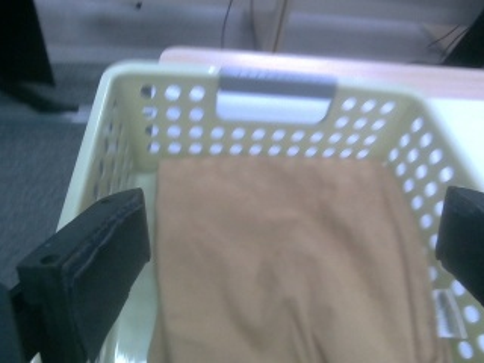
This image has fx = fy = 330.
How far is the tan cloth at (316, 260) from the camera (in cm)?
20.2
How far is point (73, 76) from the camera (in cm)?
121.9
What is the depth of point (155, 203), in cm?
22.4
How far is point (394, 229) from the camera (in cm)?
21.6
